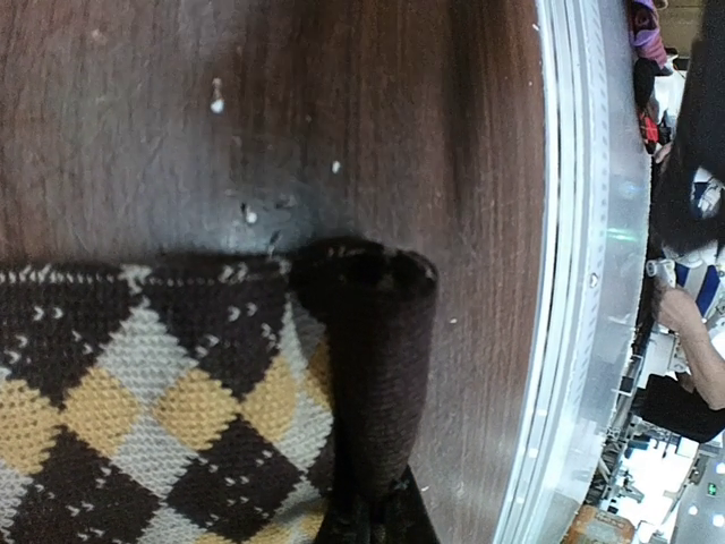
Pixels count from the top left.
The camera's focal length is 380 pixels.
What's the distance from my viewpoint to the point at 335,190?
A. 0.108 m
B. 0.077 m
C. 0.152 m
B

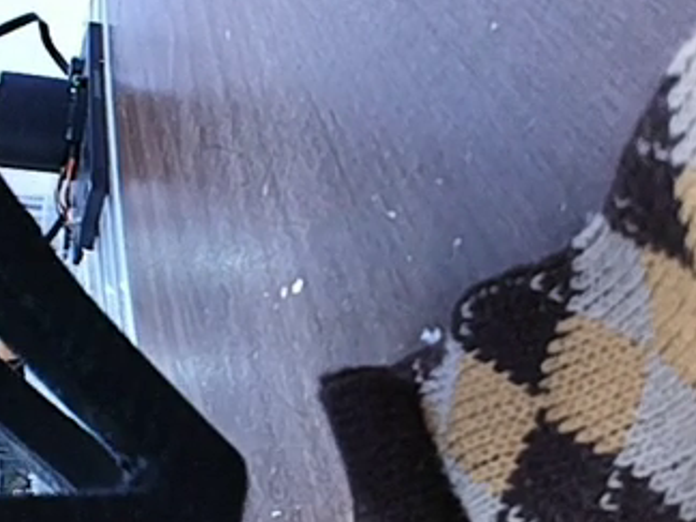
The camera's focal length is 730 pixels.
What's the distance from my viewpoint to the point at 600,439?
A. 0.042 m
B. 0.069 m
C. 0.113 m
B

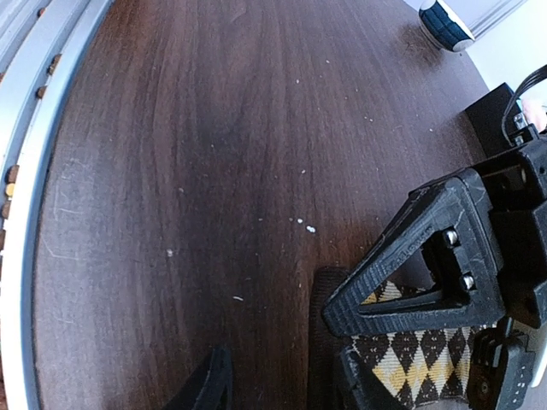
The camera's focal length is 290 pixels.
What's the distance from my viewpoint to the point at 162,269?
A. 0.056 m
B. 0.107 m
B

